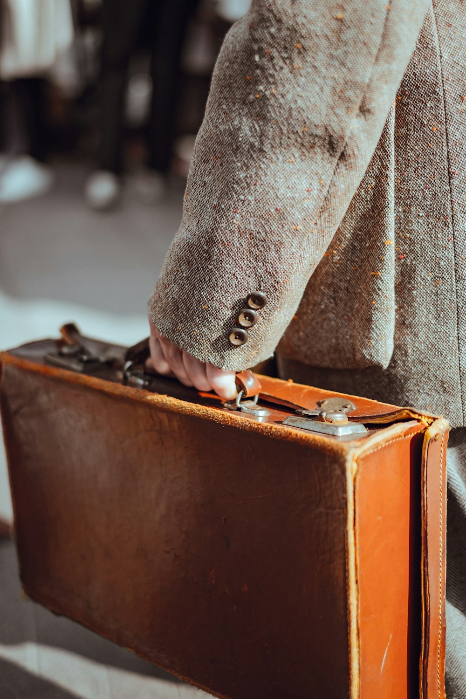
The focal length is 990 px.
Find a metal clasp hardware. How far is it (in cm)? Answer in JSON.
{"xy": [327, 418], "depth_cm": 73.0}
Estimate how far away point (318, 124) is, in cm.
69.3
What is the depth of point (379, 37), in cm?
68.5
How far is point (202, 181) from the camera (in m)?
0.736
